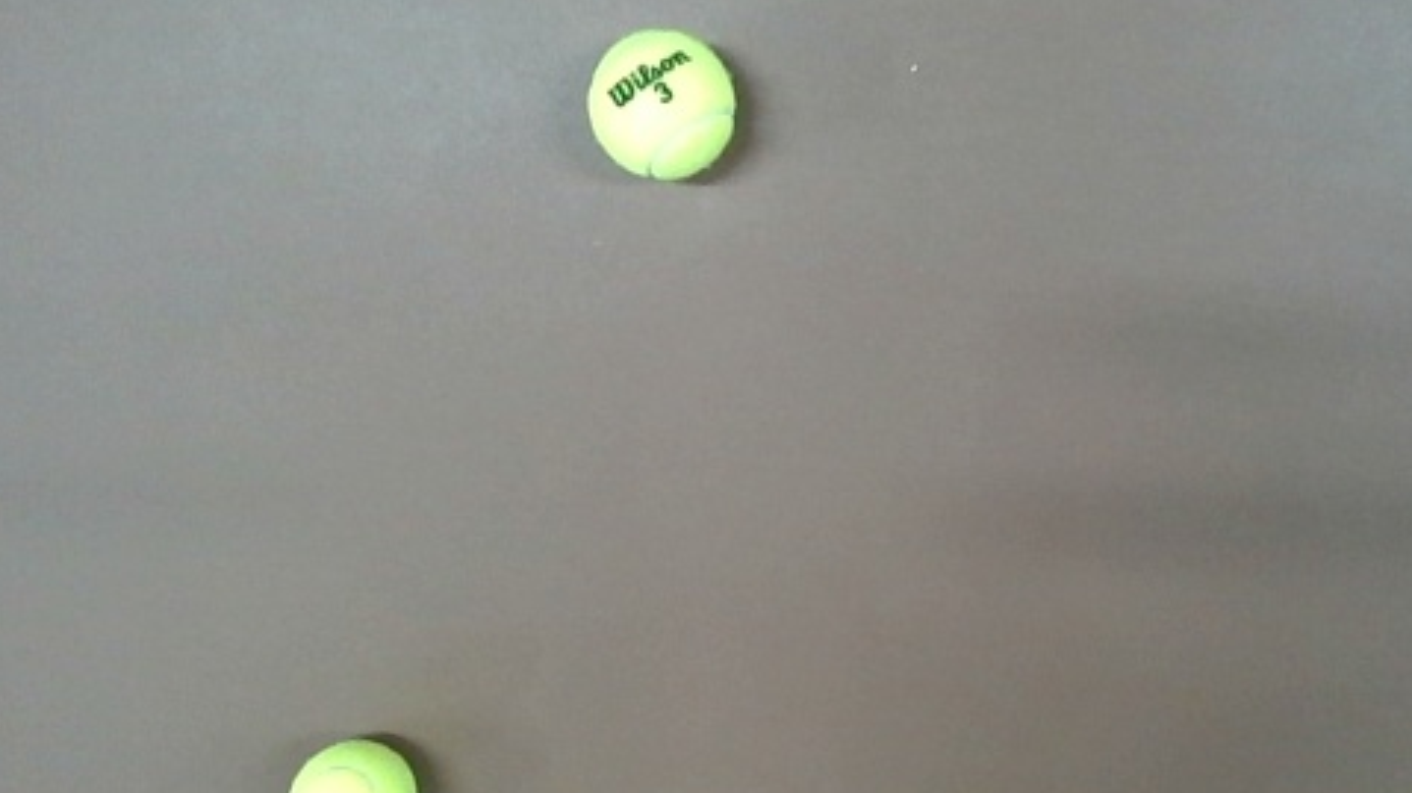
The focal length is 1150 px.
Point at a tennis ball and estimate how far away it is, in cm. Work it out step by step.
Position in the image: (661, 104)
Edges: (661, 30), (661, 178)
Span in pixels = 178 - 30 = 148 px
Actual span ~ 6.6 cm
Depth = focal length * actual span / span in pixels = 1150 * 6.6 / 148 = 51.3 cm
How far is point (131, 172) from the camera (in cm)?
58.7
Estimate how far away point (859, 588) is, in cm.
63.1
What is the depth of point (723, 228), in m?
0.59
